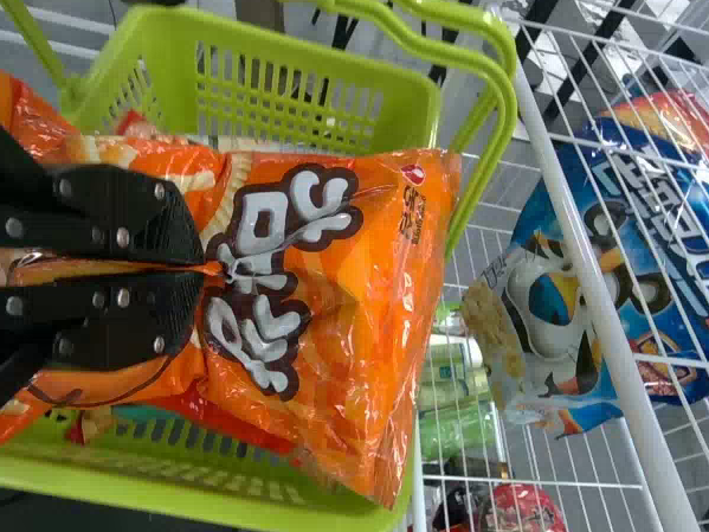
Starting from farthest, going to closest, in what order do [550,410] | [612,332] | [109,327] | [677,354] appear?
[550,410], [677,354], [612,332], [109,327]

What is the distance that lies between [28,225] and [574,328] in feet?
1.37

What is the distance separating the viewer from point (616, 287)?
1.280ft

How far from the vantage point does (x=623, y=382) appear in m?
0.21

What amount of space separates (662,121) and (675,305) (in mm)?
177

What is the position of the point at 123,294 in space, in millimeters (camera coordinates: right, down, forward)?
(-64, 8, 130)

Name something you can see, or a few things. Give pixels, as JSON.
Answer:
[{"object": "orange snack bag", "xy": [373, 292]}]

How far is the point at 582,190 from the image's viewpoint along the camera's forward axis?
439 millimetres

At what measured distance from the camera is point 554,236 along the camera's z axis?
45.7 centimetres

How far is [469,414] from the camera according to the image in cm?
76.6

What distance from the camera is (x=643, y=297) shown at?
362 millimetres

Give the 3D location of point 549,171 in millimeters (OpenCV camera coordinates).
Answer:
(120, -58, 284)

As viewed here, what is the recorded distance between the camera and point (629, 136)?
0.42 meters

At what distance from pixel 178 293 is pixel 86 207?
0.143 feet

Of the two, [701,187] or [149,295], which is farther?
[701,187]

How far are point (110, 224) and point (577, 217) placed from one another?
0.23m

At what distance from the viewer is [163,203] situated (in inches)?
5.71

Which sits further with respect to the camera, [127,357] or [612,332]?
[612,332]
